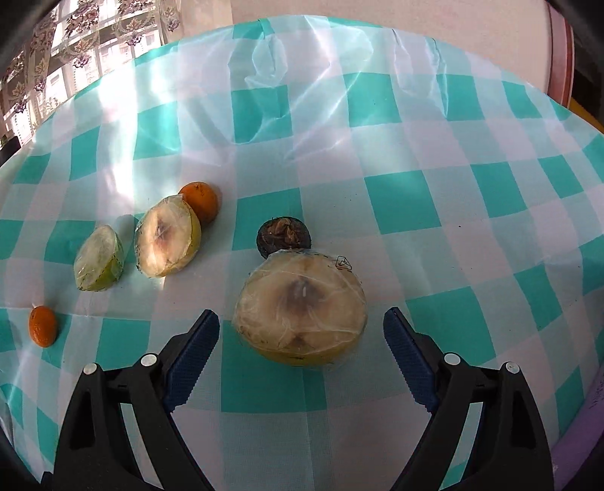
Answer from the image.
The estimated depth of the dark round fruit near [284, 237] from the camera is 14.7 cm.
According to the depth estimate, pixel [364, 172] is 19.3 cm from the camera.
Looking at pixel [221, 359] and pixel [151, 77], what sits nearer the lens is pixel [221, 359].
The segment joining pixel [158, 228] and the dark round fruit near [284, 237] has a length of 9.4 cm.
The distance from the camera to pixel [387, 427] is 8.7 cm.
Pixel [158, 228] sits 14.6 cm from the camera.
